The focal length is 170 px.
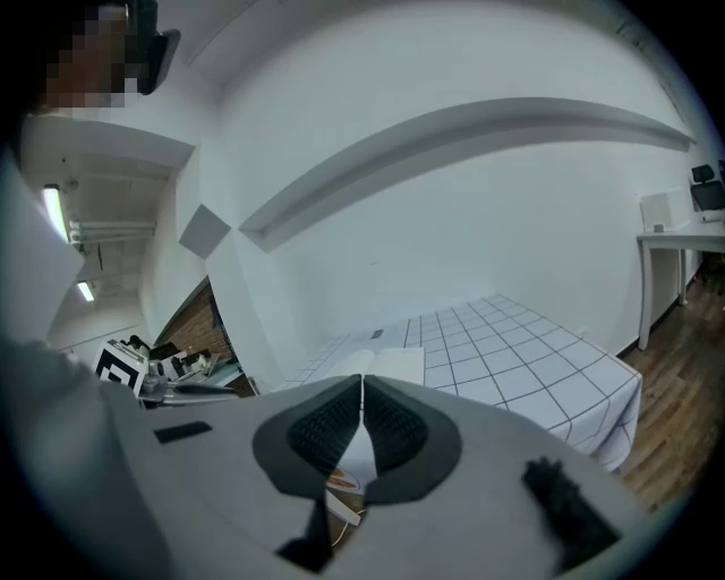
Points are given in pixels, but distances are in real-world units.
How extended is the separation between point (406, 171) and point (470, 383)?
742 mm

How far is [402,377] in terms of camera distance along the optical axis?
34.0 cm

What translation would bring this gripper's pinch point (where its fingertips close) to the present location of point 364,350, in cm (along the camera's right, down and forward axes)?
(0.3, 15.6, 46.2)

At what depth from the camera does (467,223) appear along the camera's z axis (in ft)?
1.923

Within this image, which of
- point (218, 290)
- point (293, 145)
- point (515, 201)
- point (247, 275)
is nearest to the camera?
point (515, 201)

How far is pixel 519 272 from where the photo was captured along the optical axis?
1.820 feet

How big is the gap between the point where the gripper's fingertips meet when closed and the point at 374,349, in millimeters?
478

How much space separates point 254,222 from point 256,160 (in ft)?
1.029

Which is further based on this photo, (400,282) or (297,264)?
(297,264)

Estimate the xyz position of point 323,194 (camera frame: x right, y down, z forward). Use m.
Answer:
(-0.195, -0.446, 0.726)

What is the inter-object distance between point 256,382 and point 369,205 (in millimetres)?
1165

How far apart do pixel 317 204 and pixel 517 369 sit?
2.948ft

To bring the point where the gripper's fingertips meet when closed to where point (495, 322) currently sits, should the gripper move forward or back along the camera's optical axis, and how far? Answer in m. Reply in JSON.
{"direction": "forward", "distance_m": 0.307}

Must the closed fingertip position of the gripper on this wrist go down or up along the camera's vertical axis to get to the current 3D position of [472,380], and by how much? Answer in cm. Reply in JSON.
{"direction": "down", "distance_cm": 11.2}

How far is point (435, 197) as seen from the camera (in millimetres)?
601

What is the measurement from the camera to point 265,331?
2.473 ft

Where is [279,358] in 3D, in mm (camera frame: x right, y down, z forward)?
(-432, 345, 773)

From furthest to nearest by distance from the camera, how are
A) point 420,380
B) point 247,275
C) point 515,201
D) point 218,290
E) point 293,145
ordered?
point 218,290
point 247,275
point 293,145
point 515,201
point 420,380

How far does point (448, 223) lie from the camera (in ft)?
1.995

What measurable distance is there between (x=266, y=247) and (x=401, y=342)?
34.02 inches

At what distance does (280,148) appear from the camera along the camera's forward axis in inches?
22.92

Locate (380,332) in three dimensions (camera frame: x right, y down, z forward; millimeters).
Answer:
(61, 178, 699)

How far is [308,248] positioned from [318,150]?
438 millimetres

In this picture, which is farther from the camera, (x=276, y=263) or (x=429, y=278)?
(x=276, y=263)

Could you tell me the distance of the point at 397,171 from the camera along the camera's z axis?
620 mm

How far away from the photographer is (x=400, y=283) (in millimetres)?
709
